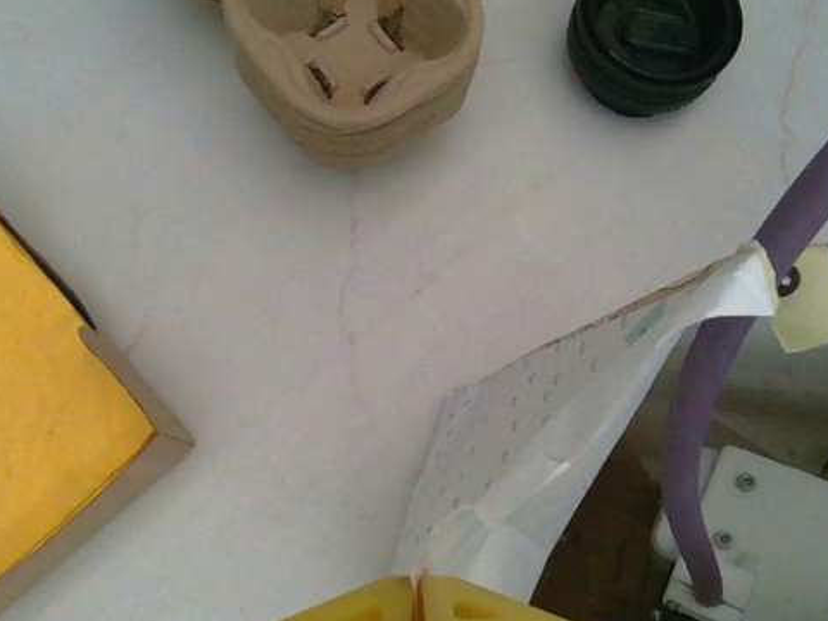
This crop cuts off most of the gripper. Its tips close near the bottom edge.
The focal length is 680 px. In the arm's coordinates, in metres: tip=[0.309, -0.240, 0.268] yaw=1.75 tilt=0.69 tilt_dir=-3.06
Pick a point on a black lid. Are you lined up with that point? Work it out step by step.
Black lid: pixel (656, 21)
Spot straight below the gripper: (380, 549)
Error right in the image ≈ 0.156 m
Error up in the image ≈ 0.286 m
Image right, in the arm's axes = (cos(yaw), sin(yaw)) = (cos(1.75), sin(1.75)) = (-0.178, 0.984)
Image up, in the arm's axes = (-sin(yaw), cos(yaw)) = (-0.984, -0.178)
Move = error right · image right + error up · image up = 0.156 · (-0.178, 0.984) + 0.286 · (-0.984, -0.178) = (-0.309, 0.103) m
Goal = tip + move = (0.309, -0.240) + (-0.309, 0.103) = (0.000, -0.137) m
Length of the move = √((-0.309)² + 0.103²) = 0.326 m
Lined up (within 0.02 m)? 0.326 ≥ 0.02, so no
